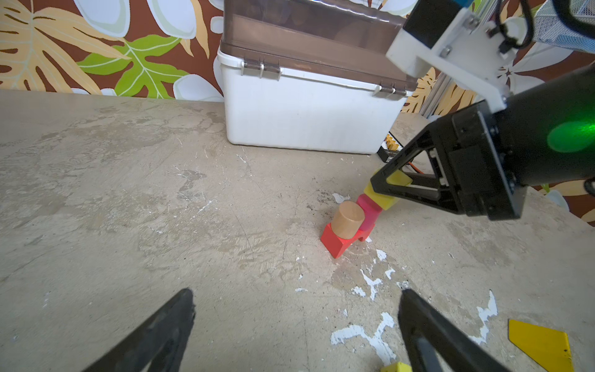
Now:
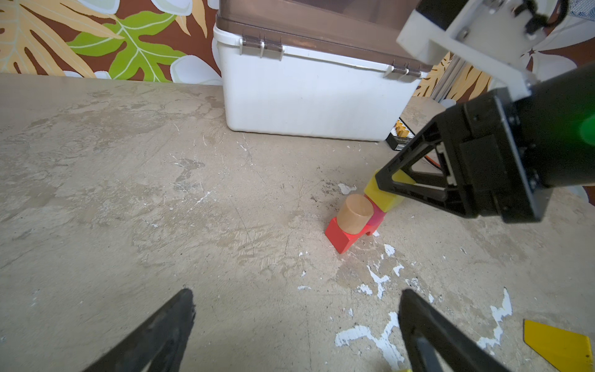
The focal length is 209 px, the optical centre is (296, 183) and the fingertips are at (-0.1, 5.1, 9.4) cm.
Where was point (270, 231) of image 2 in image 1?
[269, 237]
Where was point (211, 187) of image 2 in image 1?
[213, 196]
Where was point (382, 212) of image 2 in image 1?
[375, 217]
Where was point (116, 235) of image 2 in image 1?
[123, 241]
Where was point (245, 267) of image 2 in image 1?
[245, 271]
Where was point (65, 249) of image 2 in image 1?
[74, 254]
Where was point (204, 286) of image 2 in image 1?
[207, 289]
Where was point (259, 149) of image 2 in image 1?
[258, 161]
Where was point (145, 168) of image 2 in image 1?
[150, 179]
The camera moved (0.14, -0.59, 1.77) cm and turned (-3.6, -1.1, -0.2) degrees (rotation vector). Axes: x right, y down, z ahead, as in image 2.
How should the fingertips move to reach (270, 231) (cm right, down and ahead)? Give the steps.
Same point in image 1: (269, 237)
Lens distortion: small
Without the rotation = (269, 237) rotated by (3.6, 1.1, 0.2) degrees = (273, 223)
Shift in y = 223 - 231 = -8 px, too small to triangulate
Depth: about 23.9 cm
Right of the camera: about -2.9 cm
Down from the camera: about 5.1 cm
From the fingertips = (right, down, depth) - fingertips = (-2.9, 5.1, 23.9) - (-0.1, 5.1, 9.4) = (-2.8, 0.0, 14.5) cm
If I closed now, would that point be between the fingertips? no
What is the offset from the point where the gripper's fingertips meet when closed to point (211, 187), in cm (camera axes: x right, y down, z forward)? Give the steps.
Same point in image 1: (213, 196)
Lens distortion: small
Without the rotation = (213, 196) rotated by (3.6, 1.1, 0.2) degrees = (218, 183)
Shift in x = 218 - 211 = 7 px, too small to triangulate
Depth: about 26.5 cm
Right of the camera = (x - centre x) * depth / focal length = (211 - 296) * 26.5 / 209 = -10.8 cm
Down from the camera = (y - centre y) * depth / focal length = (187 - 183) * 26.5 / 209 = 0.5 cm
From the fingertips = (right, down, depth) - fingertips = (-10.8, 0.5, 26.5) - (-0.1, 5.1, 9.4) = (-10.7, -4.6, 17.1) cm
If I closed now, would that point be between the fingertips? no
